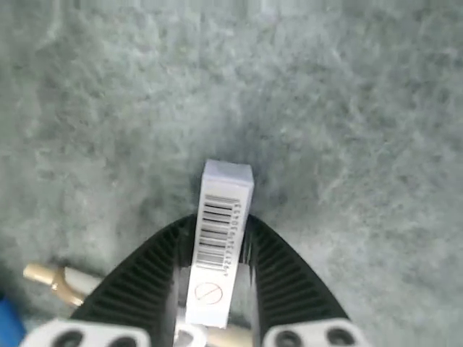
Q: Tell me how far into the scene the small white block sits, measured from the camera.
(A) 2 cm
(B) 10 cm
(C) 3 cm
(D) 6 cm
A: (B) 10 cm
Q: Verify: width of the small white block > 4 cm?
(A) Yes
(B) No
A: (B) No
